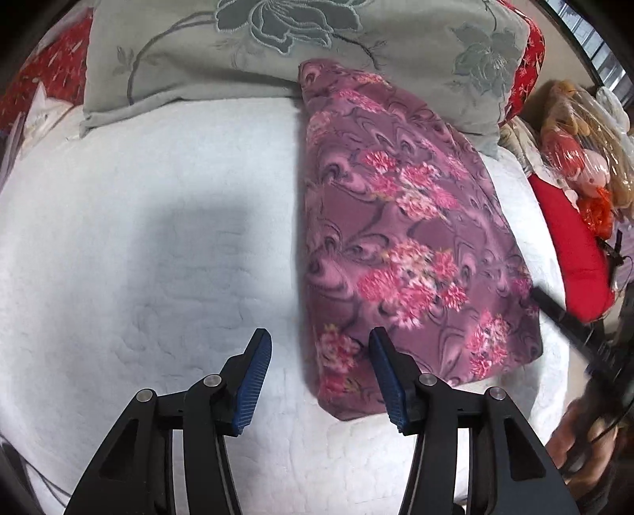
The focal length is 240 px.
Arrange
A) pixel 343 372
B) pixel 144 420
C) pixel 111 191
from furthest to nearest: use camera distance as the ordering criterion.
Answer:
pixel 111 191
pixel 343 372
pixel 144 420

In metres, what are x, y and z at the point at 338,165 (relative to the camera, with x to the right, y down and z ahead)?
(0.014, -0.064, 0.147)

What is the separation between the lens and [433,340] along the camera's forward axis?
0.400 ft

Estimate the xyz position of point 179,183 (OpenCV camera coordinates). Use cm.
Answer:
(-11.3, -6.9, 17.1)

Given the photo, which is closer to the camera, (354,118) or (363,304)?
(363,304)

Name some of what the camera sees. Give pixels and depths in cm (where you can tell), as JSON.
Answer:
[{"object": "grey flower-embroidered pillow", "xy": [277, 47]}, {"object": "white quilt", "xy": [158, 237], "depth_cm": 15.3}]

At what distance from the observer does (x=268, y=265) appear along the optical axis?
0.161 meters

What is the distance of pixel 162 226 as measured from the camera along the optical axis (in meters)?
0.156

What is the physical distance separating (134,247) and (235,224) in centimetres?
8.2

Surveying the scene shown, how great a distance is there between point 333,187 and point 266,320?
0.299ft

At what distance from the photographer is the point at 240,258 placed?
16.0 cm

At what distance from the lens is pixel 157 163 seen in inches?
6.81

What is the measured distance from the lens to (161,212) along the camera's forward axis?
0.160 meters

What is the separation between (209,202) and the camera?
0.171 m

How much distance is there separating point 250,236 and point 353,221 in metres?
0.074

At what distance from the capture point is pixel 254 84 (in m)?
0.214

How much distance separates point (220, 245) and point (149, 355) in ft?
0.297

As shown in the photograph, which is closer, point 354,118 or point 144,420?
point 144,420
